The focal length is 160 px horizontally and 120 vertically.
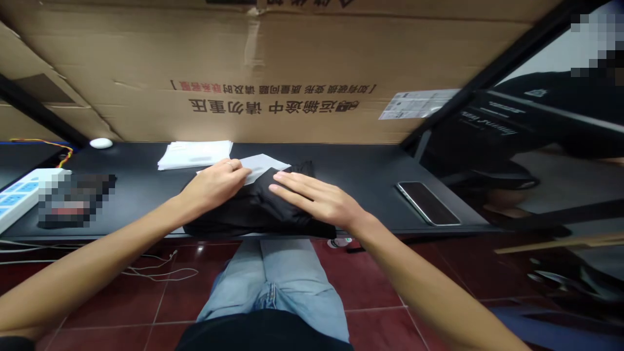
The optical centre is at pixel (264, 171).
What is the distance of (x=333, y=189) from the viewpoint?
0.776ft

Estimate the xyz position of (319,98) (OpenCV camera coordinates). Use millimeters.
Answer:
(147, -259, 415)

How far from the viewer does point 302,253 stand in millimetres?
387

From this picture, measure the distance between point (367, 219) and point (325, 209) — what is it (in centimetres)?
9.6

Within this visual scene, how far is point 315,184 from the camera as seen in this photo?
242 millimetres

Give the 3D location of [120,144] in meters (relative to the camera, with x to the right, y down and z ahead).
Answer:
(-0.477, -0.121, 0.518)

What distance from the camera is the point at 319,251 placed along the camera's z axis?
107.1cm

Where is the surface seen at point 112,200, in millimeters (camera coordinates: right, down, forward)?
(-407, 102, 418)

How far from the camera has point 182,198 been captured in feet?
0.802

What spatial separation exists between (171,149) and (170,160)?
0.062 metres

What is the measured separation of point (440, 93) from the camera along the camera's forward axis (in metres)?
0.428

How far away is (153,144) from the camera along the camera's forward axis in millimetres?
514

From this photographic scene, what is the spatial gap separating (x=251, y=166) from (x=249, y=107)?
211 millimetres

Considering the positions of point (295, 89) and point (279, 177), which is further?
point (295, 89)

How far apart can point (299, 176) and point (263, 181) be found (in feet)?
0.201

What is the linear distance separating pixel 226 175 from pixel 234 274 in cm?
34.5

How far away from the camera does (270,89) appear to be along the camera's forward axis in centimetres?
37.5

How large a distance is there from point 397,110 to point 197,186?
2.043ft

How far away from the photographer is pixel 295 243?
0.407 meters
